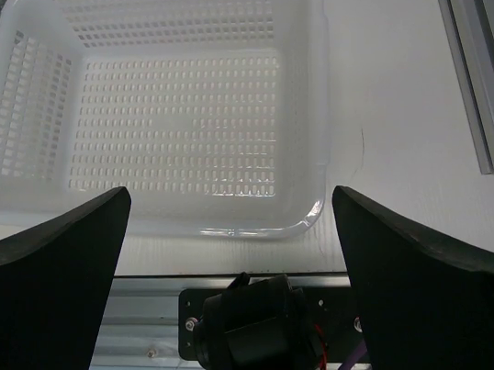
To center the gripper on the white basket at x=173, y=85, go left or right?
Left, I think.
How far is the white basket in front of your fingers, counting only the gripper's forward direction?
Estimated 27.5 cm.
